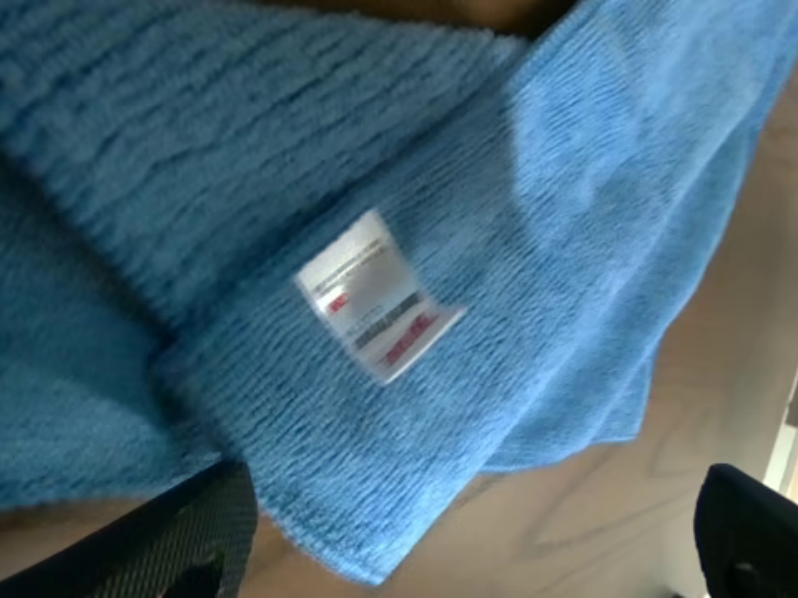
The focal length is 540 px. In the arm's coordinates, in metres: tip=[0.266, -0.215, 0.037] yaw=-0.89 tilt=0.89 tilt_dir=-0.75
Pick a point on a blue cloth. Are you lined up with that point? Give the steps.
Blue cloth: pixel (177, 135)
Spot straight below the gripper: (364, 432)
Error right in the picture ≈ -0.024 m
Error up in the picture ≈ 0.059 m
Picture right, in the arm's axes = (cos(yaw), sin(yaw)) = (cos(-0.89), sin(-0.89)) = (0.629, -0.777)
Picture up, in the arm's axes = (-sin(yaw), cos(yaw)) = (0.777, 0.629)
Move = error right × picture right + error up × picture up = -0.024 × (0.629, -0.777) + 0.059 × (0.777, 0.629) = (0.031, 0.056) m
Goal = tip + move = (0.266, -0.215) + (0.031, 0.056) = (0.297, -0.159) m
Distance to move = √(0.031² + 0.056²) = 0.064 m
Lined up (within 0.02 m)? 0.064 ≥ 0.02, so no
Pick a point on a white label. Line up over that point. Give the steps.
White label: pixel (388, 321)
Spot straight below the gripper: (364, 432)
Error right in the picture ≈ 0.008 m
Error up in the picture ≈ 0.022 m
Picture right, in the arm's axes = (cos(yaw), sin(yaw)) = (cos(-0.89), sin(-0.89)) = (0.629, -0.777)
Picture up, in the arm's axes = (-sin(yaw), cos(yaw)) = (0.777, 0.629)
Move = error right × picture right + error up × picture up = 0.008 × (0.629, -0.777) + 0.022 × (0.777, 0.629) = (0.022, 0.008) m
Goal = tip + move = (0.266, -0.215) + (0.022, 0.008) = (0.288, -0.207) m
Distance to move = √(0.022² + 0.008²) = 0.023 m
Lined up before moving (within 0.02 m)? 0.023 ≥ 0.02, so no
